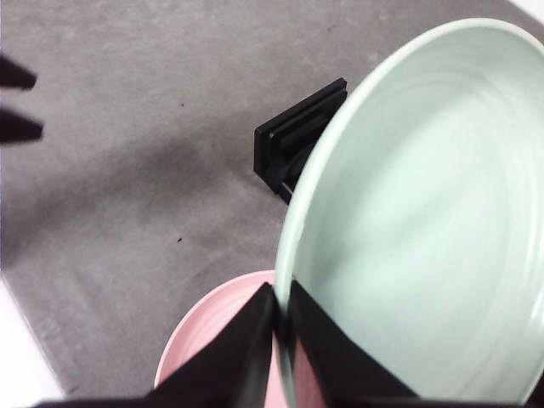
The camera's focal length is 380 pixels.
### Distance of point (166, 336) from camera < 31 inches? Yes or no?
yes

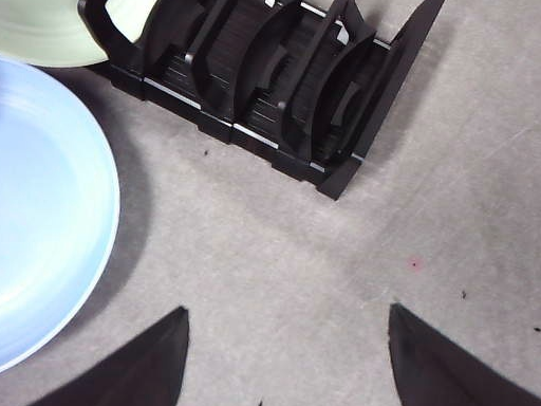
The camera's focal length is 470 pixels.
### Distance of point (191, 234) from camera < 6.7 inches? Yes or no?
no

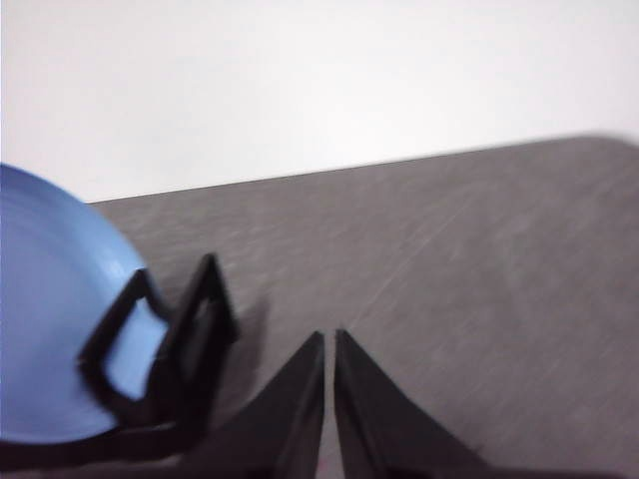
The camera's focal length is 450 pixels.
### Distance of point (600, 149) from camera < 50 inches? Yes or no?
yes

